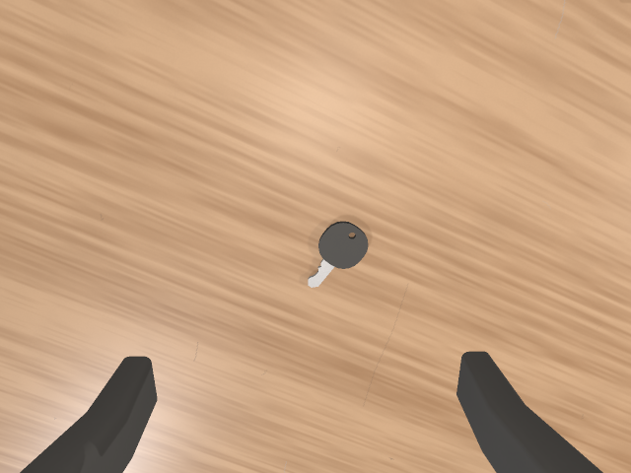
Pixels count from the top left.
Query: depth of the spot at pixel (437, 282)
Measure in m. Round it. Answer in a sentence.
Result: The camera is separated from the spot at pixel (437, 282) by 0.27 m.
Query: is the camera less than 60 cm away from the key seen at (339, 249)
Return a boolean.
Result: True
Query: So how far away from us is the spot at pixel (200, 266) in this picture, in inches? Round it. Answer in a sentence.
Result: Seen from the camera, the spot at pixel (200, 266) lies at a depth of 11 in.
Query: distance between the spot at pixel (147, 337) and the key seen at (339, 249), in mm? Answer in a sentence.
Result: Measured in 3D, the distance from the spot at pixel (147, 337) to the key seen at (339, 249) is 132 mm.
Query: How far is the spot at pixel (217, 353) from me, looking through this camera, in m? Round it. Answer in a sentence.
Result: The range from the camera to the spot at pixel (217, 353) is 0.29 m.
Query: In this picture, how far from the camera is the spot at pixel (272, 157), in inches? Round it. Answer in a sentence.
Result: The spot at pixel (272, 157) lies at roughly 10 in from the camera.
